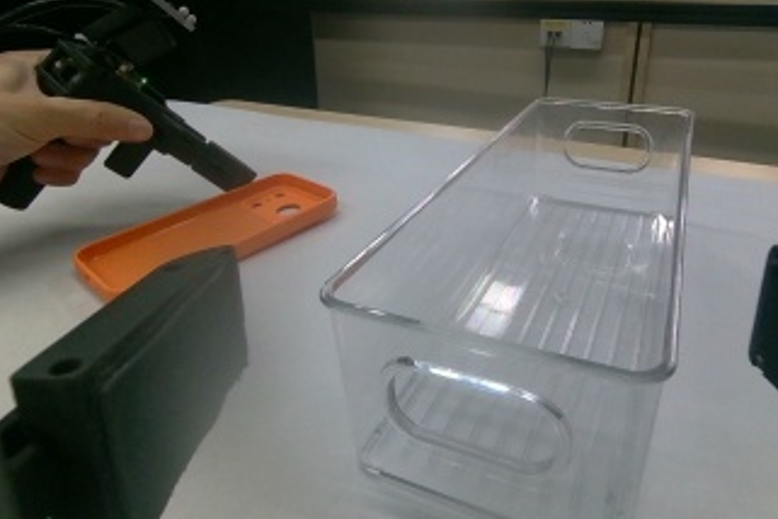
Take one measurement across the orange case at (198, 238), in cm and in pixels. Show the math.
Real span ≈ 16.0 cm
Edges: (87, 280), (330, 189)
Span in the image = √((330 - 87)² + (280 - 189)²) = 259 px
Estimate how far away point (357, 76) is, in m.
1.815
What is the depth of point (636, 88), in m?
1.483
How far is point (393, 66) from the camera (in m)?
1.745
